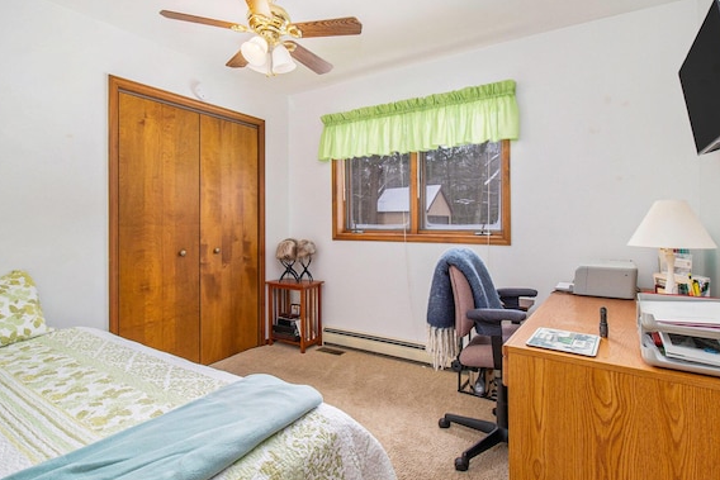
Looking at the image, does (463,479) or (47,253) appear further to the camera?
(47,253)

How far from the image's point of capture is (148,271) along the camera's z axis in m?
2.73

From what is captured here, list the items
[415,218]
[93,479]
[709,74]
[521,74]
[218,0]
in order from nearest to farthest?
[93,479], [709,74], [218,0], [521,74], [415,218]

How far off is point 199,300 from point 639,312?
291 cm

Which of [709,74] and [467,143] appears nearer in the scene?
[709,74]

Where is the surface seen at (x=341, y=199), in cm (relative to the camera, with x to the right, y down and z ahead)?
(-17, -39, 358)

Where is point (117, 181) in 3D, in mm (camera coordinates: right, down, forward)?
(-1640, -393, 2543)

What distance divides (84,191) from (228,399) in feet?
6.57

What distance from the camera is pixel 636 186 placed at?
7.70 feet

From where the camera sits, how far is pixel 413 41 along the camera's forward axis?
2717 mm

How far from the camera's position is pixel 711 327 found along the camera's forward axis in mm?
1014

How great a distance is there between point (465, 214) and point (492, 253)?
0.39 meters

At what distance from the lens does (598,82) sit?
8.03 ft

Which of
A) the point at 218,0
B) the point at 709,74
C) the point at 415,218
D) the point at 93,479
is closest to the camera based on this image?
the point at 93,479

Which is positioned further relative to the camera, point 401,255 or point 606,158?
point 401,255

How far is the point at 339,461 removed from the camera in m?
1.09

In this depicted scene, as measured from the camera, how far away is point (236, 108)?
3.35m

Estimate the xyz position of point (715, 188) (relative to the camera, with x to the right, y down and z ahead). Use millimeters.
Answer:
(1903, -277, 1951)

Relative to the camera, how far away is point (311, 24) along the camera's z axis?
188 cm

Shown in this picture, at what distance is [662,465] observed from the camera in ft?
3.40

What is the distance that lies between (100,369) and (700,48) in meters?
2.89

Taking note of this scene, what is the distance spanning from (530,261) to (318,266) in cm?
195

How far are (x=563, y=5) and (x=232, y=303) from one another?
130 inches
